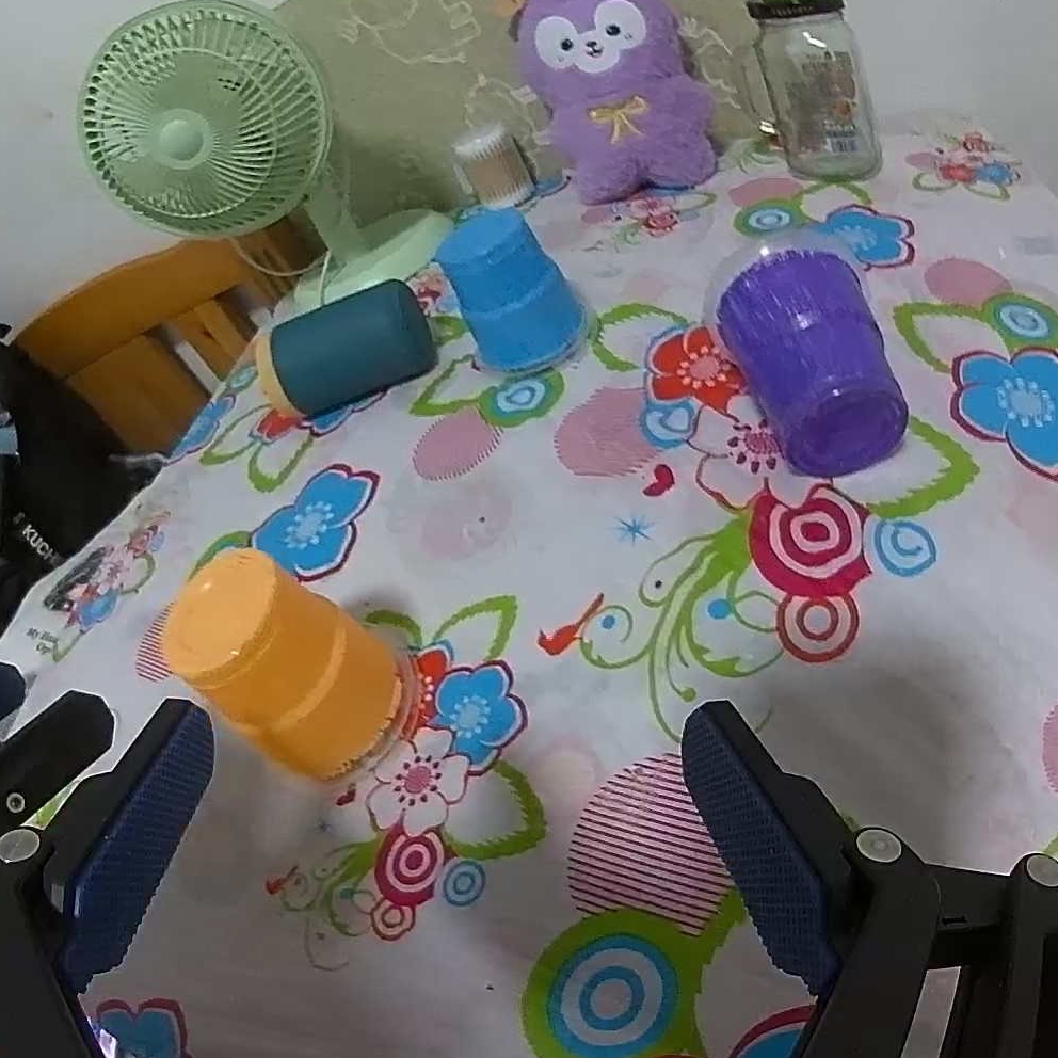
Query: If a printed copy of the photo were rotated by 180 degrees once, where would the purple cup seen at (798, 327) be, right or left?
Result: Left
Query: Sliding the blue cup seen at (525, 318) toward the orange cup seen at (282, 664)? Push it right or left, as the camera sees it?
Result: Left
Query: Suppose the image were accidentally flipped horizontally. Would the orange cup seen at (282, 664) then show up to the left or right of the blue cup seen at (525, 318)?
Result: Right
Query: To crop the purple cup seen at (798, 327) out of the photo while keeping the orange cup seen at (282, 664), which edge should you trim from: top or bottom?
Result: Top
